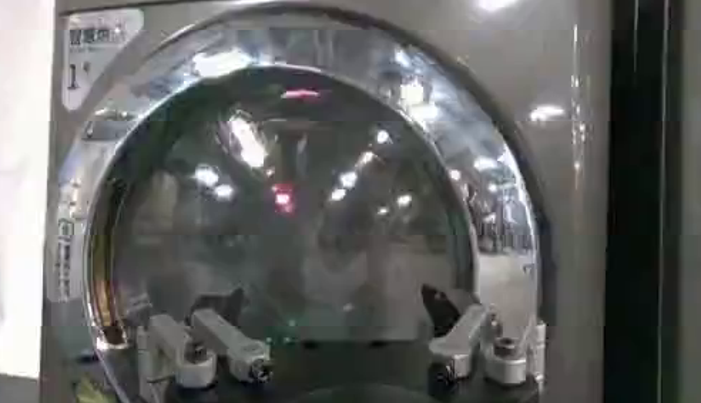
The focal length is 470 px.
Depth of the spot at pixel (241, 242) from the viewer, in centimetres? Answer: The spot at pixel (241, 242) sits about 56 centimetres away.
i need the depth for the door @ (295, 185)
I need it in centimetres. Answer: It's 54 centimetres away.
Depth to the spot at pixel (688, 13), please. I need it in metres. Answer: Close to 0.48 metres.
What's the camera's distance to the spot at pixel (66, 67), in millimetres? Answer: 570 millimetres, roughly.
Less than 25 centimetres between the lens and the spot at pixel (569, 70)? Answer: No
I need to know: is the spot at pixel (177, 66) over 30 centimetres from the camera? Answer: Yes
